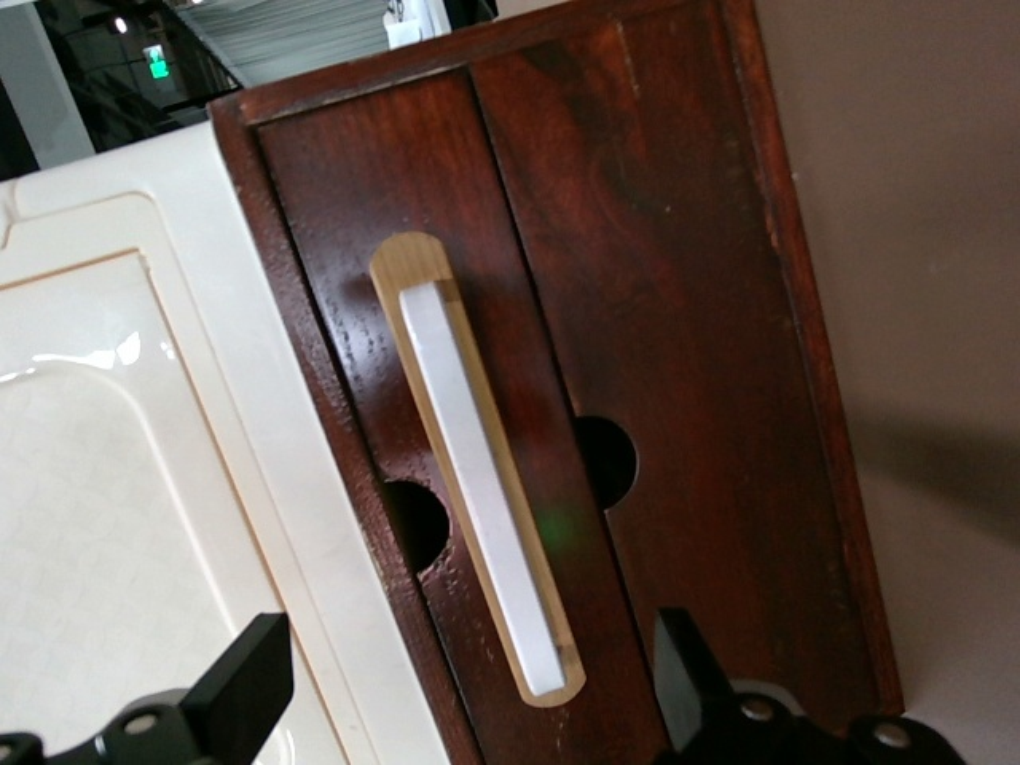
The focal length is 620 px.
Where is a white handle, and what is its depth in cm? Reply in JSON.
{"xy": [478, 485], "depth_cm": 21.8}
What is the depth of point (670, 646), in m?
0.129
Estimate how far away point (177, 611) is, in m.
0.249
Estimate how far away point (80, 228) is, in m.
0.221
